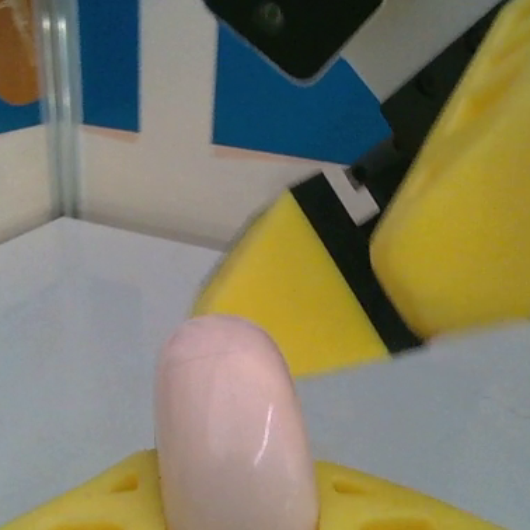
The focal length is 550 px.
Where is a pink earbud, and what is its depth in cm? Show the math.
Position in the image: (232, 443)
Edges: (160, 479), (311, 463)
Apparent size = sqrt((311 - 160)^2 + (479 - 463)^2) = 152 px
Actual size ≈ 1.9 cm
Distance from the camera = focal length * actual size / apparent size = 550 * 1.9 / 152 = 6.9 cm
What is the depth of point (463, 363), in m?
0.528
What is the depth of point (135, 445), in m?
0.402
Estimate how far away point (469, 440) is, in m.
0.429
